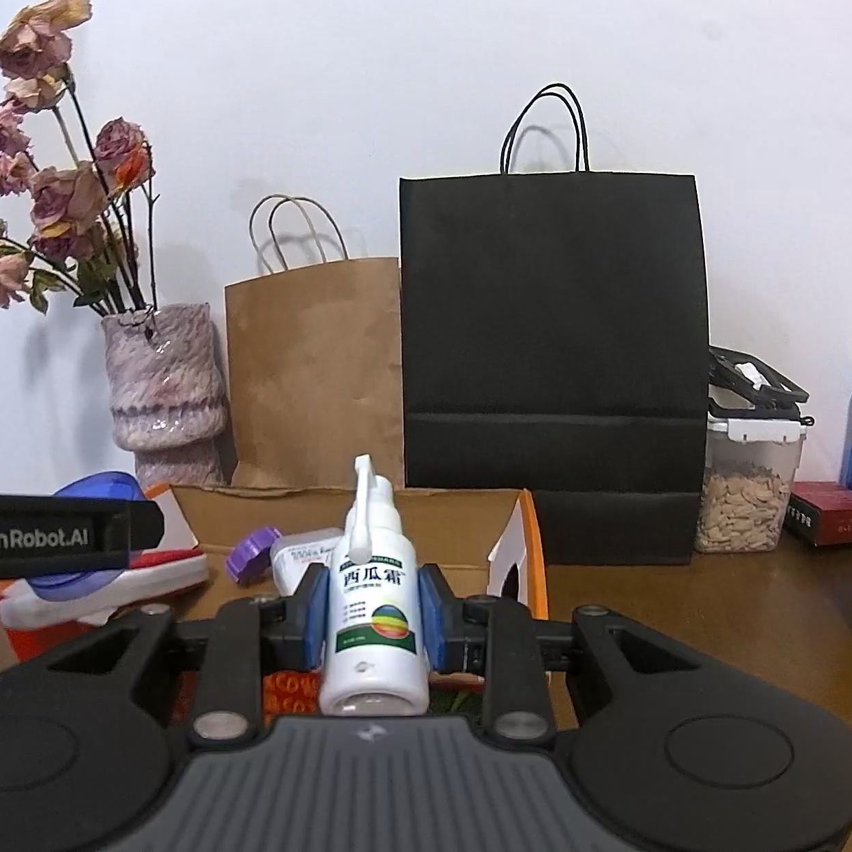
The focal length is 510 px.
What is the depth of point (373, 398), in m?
0.460
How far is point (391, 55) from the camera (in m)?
0.424
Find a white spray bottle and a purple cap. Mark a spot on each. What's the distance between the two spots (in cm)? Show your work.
White spray bottle: at (373, 670), depth ≈ 9.8 cm
Purple cap: at (248, 561), depth ≈ 37.2 cm
Offset in the image plane ≈ 10.2 cm
Depth offset = 37.2 - 9.8 = 27.4 cm
Distance = sqrt(offset in the image plane^2 + depth offset^2) = sqrt(10.2^2 + 27.4^2) = 29.2 cm
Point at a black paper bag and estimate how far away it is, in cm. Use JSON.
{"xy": [557, 295], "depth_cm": 36.1}
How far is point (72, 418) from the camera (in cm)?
68.3
